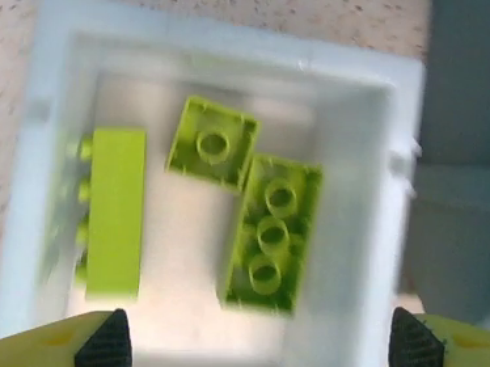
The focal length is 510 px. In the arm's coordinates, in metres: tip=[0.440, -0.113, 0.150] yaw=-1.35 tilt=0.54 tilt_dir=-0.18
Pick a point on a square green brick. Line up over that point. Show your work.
Square green brick: at (212, 142)
Going straight down, the gripper lands at: (192, 234)
Error right in the image ≈ 0.006 m
Error up in the image ≈ 0.041 m
Image right, in the arm's axes = (cos(yaw), sin(yaw)) = (cos(-1.35), sin(-1.35)) = (0.219, -0.976)
Image up, in the arm's axes = (-sin(yaw), cos(yaw)) = (0.976, 0.219)
Move = error right × image right + error up × image up = 0.006 × (0.219, -0.976) + 0.041 × (0.976, 0.219) = (0.041, 0.003) m
Target = tip + move = (0.440, -0.113) + (0.041, 0.003) = (0.481, -0.110) m
Length of the move = √(0.041² + 0.003²) = 0.041 m
Lined up before moving (within 0.02 m)? 0.041 ≥ 0.02, so no
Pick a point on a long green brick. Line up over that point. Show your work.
Long green brick: at (117, 211)
Going straight down, the gripper lands at: (192, 234)
Error right in the image ≈ -0.031 m
Error up in the image ≈ 0.014 m
Image right, in the arm's axes = (cos(yaw), sin(yaw)) = (cos(-1.35), sin(-1.35)) = (0.219, -0.976)
Image up, in the arm's axes = (-sin(yaw), cos(yaw)) = (0.976, 0.219)
Move = error right × image right + error up × image up = -0.031 × (0.219, -0.976) + 0.014 × (0.976, 0.219) = (0.007, 0.033) m
Target = tip + move = (0.440, -0.113) + (0.007, 0.033) = (0.447, -0.080) m
Length of the move = √(0.007² + 0.033²) = 0.034 m
Lined up before moving (within 0.02 m)? 0.034 ≥ 0.02, so no
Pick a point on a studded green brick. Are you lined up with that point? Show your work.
Studded green brick: at (271, 231)
Going straight down, the gripper lands at: (192, 234)
Error right in the image ≈ 0.032 m
Error up in the image ≈ 0.004 m
Image right, in the arm's axes = (cos(yaw), sin(yaw)) = (cos(-1.35), sin(-1.35)) = (0.219, -0.976)
Image up, in the arm's axes = (-sin(yaw), cos(yaw)) = (0.976, 0.219)
Move = error right × image right + error up × image up = 0.032 × (0.219, -0.976) + 0.004 × (0.976, 0.219) = (0.011, -0.030) m
Target = tip + move = (0.440, -0.113) + (0.011, -0.030) = (0.451, -0.143) m
Length of the move = √(0.011² + (-0.030)²) = 0.032 m
Lined up (within 0.02 m)? 0.032 ≥ 0.02, so no
